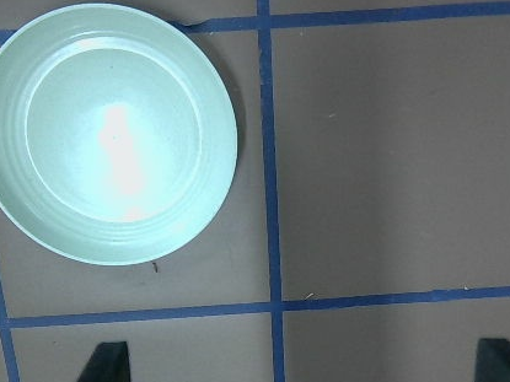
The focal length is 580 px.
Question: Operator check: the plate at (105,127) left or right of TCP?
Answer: Left

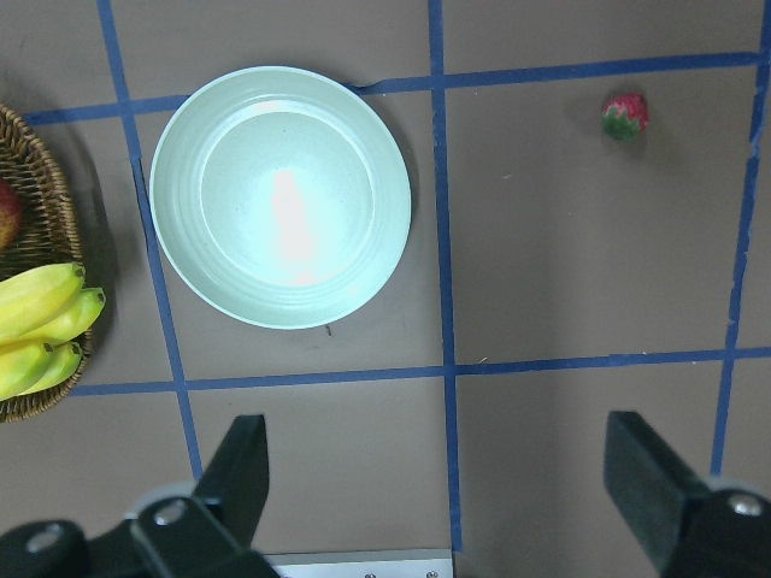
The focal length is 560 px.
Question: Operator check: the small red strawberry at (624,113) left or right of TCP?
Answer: Right

